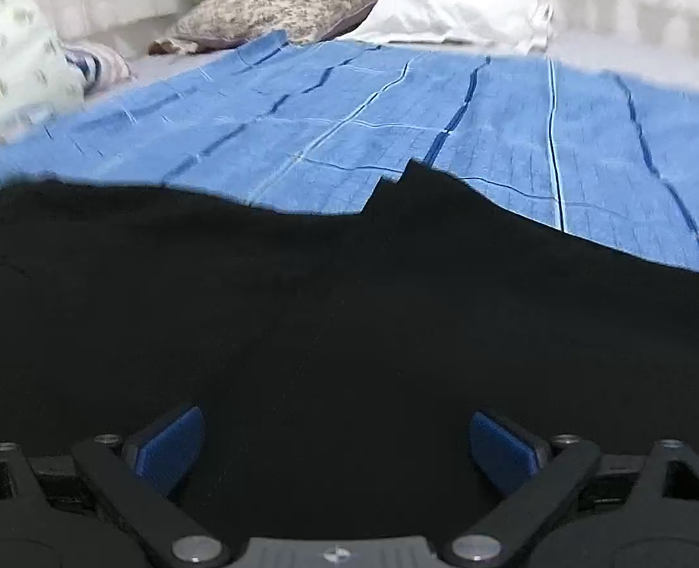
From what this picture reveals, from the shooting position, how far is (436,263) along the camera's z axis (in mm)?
244

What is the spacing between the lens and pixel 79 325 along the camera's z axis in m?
0.216

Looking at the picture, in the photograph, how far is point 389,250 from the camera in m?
0.253

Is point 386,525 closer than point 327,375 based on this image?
Yes

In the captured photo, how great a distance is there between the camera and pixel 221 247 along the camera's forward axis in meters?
0.267

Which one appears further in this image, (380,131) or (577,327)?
(380,131)

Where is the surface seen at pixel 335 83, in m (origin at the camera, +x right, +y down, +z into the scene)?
(-0.018, -0.266, 0.599)

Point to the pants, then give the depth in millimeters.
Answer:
(345,304), 222 millimeters

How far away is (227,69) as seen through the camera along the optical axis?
0.744 m

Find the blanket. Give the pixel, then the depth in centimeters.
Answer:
[537, 144], 39.2 centimeters

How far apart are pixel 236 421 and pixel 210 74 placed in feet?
2.353

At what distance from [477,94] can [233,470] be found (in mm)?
509

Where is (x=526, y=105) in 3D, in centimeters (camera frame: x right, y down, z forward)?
(19.7, -19.9, 48.3)

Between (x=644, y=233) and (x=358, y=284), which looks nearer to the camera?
(x=358, y=284)

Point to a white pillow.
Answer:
(454, 15)

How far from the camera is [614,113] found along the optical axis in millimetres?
473

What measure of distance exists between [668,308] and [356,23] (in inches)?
51.71

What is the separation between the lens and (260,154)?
408 millimetres

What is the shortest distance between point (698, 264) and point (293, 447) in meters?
0.258

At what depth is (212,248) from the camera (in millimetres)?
267
